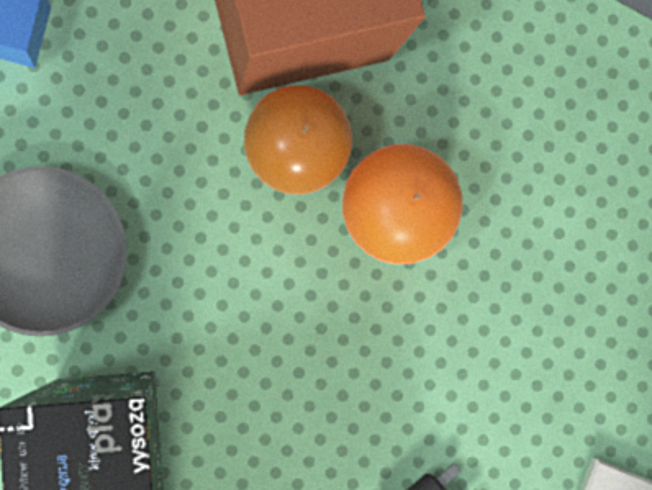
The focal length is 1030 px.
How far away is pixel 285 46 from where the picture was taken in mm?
572

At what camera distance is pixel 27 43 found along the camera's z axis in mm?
610

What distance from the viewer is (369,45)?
2.032ft

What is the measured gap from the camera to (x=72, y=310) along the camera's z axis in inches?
24.82

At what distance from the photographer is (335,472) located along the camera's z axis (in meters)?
0.658

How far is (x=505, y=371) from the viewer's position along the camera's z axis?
679 millimetres

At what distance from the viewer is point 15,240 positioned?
2.083 ft
